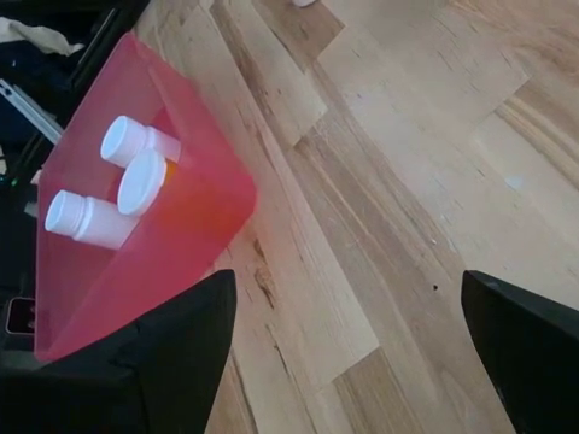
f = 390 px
farther of the spot at (211, 352) and the spot at (475, 356) - The spot at (475, 356)
the spot at (515, 211) distance to camera - 153 millimeters
the spot at (253, 324) range from camera - 237 millimeters
the spot at (4, 160) camera distance - 778 millimeters
camera depth of the spot at (174, 261) - 263 millimeters
